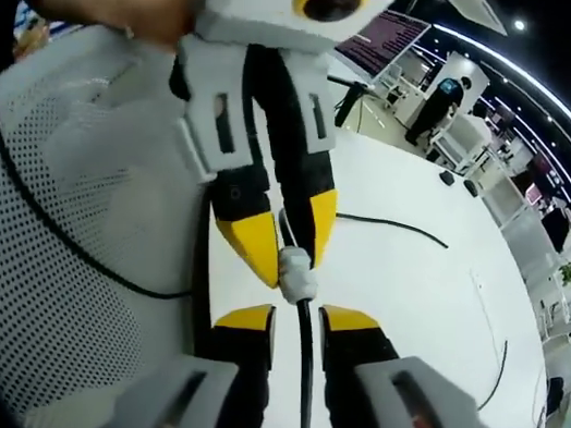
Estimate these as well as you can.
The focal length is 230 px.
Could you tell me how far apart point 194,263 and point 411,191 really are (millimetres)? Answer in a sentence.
I get 531 mm.
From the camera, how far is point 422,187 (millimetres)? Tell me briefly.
Roughly 576 mm.
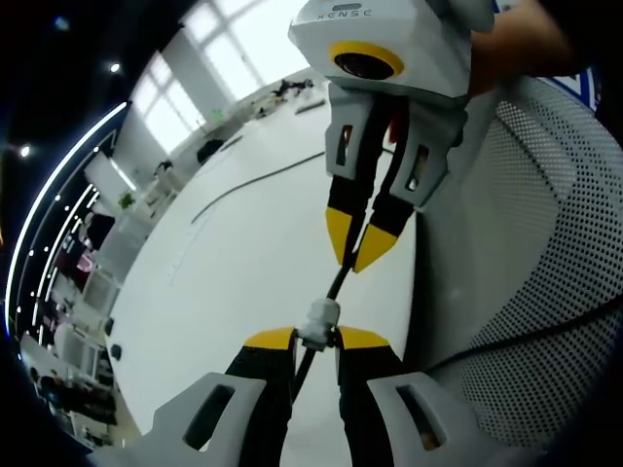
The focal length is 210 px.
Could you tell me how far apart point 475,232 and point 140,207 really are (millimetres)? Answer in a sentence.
I get 3496 mm.
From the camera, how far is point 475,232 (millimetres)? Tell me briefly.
Roughly 225 mm.
